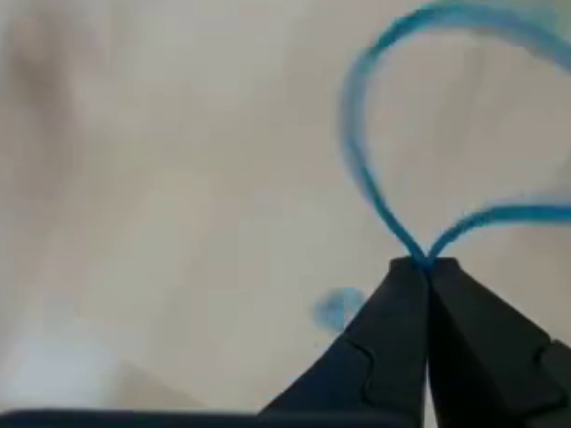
### What depth would a depth sensor at the camera report for point <423, 252>?
Looks like 21.2 cm.

### what's the real distance point <6, 42> to point <489, 259>
About 18.4 cm.

### What's the camera depth reading for point <526, 229>?
It's about 20.2 cm away.

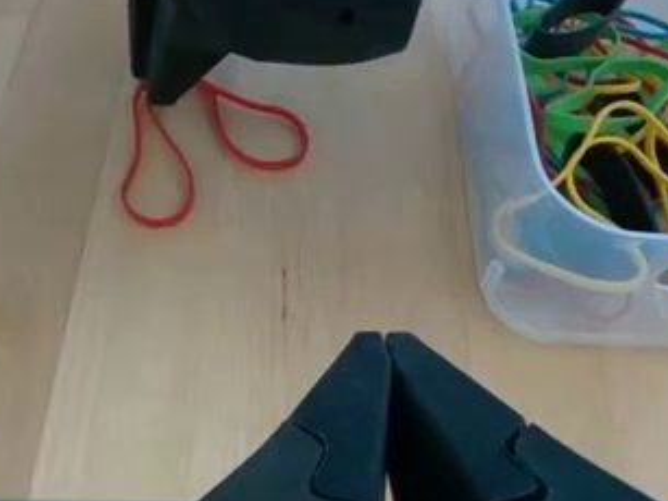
### What depth would a depth sensor at the camera report for point <527, 140>?
Looks like 19.3 cm.

### what's the real distance point <564, 83> to point <451, 497>
About 25.4 cm.

### What's the camera depth reading for point <146, 192>?
It's about 27.3 cm away.

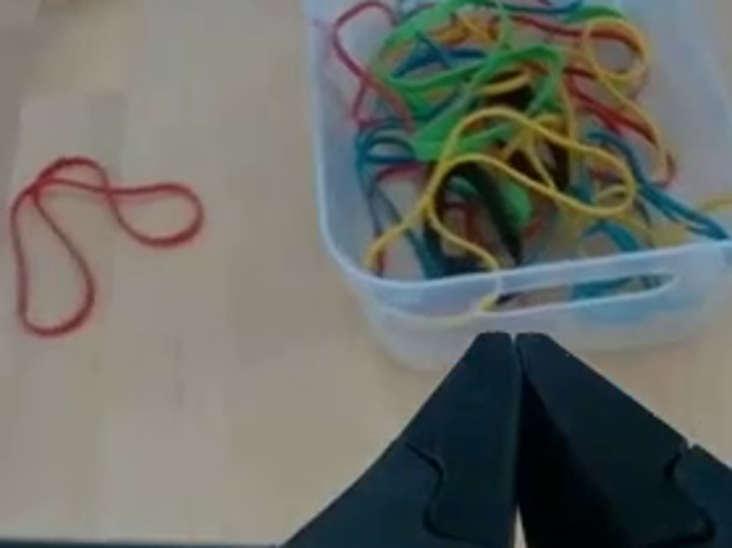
### What depth would a depth sensor at the camera report for point <505, 145>?
Looks like 31.1 cm.

### what's the real distance point <310, 237> to point <505, 145>
About 8.3 cm.

### What's the camera depth reading for point <310, 237>?
It's about 33.2 cm away.

